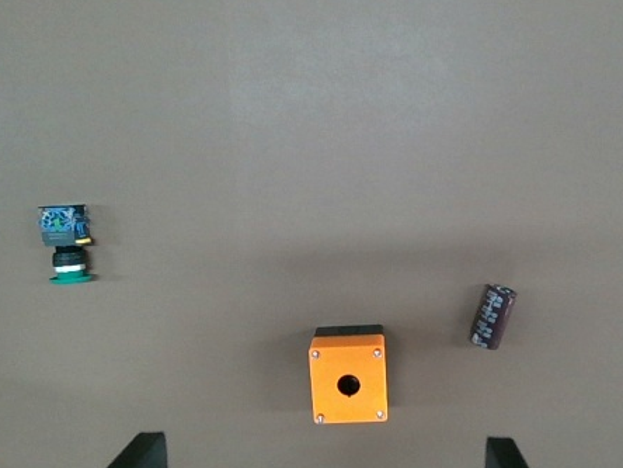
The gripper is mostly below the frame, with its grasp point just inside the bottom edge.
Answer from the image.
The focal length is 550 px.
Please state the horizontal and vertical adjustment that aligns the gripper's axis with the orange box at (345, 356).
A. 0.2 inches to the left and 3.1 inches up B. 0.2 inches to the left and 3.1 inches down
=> B. 0.2 inches to the left and 3.1 inches down
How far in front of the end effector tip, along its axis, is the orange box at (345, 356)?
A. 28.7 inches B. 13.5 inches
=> B. 13.5 inches
